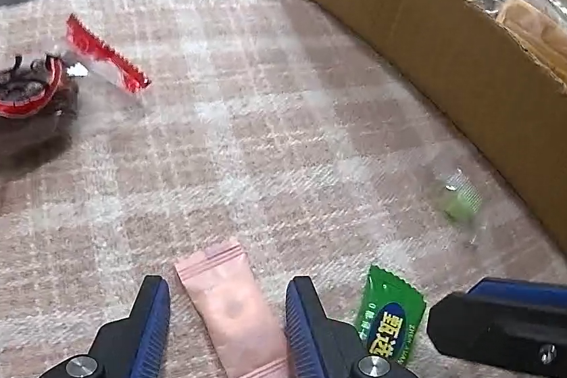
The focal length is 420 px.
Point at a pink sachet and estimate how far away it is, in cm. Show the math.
Location: (219, 279)
Edges: (208, 332), (266, 304)
Apparent span = √((266 − 208)² + (332 − 304)²) = 64 px
Real span ≈ 2.0 cm
Distance = focal length × real span / apparent span = 420 × 2.0 / 64 = 13.1 cm
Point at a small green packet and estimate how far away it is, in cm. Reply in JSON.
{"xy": [391, 310], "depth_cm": 12.6}
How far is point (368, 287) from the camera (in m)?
0.132
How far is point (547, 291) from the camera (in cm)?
10.3
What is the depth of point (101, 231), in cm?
13.2
